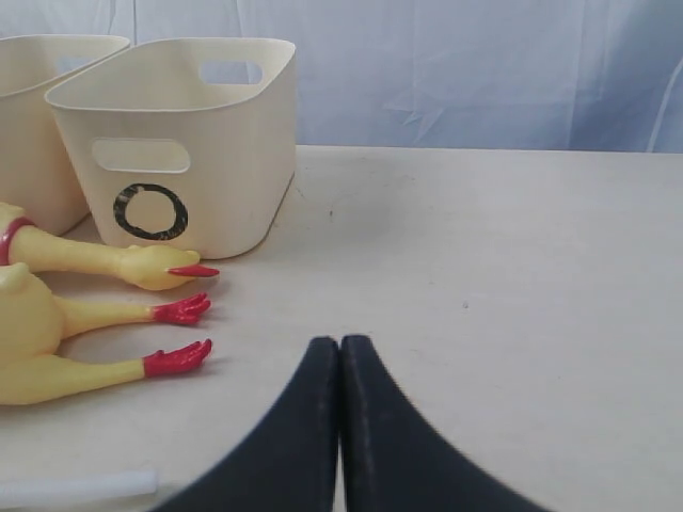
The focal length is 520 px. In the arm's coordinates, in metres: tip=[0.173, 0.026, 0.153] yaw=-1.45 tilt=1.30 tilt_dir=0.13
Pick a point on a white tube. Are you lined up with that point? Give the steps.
White tube: at (34, 493)
Where the gripper would land if it went straight down: below the picture
Gap right in the picture ~ -0.158 m
Gap up in the picture ~ 0.066 m
Picture right, in the arm's axes = (cos(yaw), sin(yaw)) = (cos(-1.45), sin(-1.45)) = (0.121, -0.993)
Picture up, in the arm's axes = (-sin(yaw), cos(yaw)) = (0.993, 0.121)
Move = gap right * picture right + gap up * picture up = -0.158 * (0.121, -0.993) + 0.066 * (0.993, 0.121) = (0.046, 0.165) m
New position = tip + move = (0.173, 0.026) + (0.046, 0.165) = (0.219, 0.191) m
Length of the move = sqrt(0.046**2 + 0.165**2) = 0.171 m
Lined up (within 0.02 m)? 0.171 >= 0.02, so no
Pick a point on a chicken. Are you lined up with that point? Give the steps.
Chicken: at (38, 319)
Where the gripper would land if it went straight down: below the picture
Gap right in the picture ~ -0.197 m
Gap up in the picture ~ 0.172 m
Picture right, in the arm's axes = (cos(yaw), sin(yaw)) = (cos(-1.45), sin(-1.45)) = (0.121, -0.993)
Picture up, in the arm's axes = (-sin(yaw), cos(yaw)) = (0.993, 0.121)
Move = gap right * picture right + gap up * picture up = -0.197 * (0.121, -0.993) + 0.172 * (0.993, 0.121) = (0.147, 0.216) m
New position = tip + move = (0.173, 0.026) + (0.147, 0.216) = (0.320, 0.242) m
Length of the move = sqrt(0.147**2 + 0.216**2) = 0.261 m
Lined up (within 0.02 m)? 0.261 >= 0.02, so no
